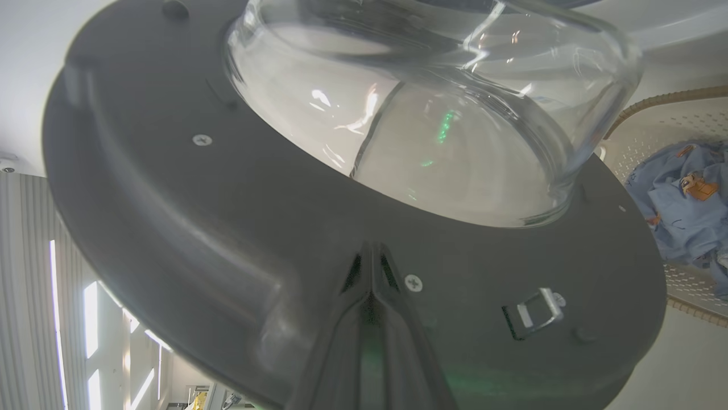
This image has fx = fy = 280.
distance camera to the point at (656, 381) - 398 mm
lens-to-point at (644, 386) distance - 411 mm
Distance (the point at (644, 386), the point at (656, 381)) - 21 mm
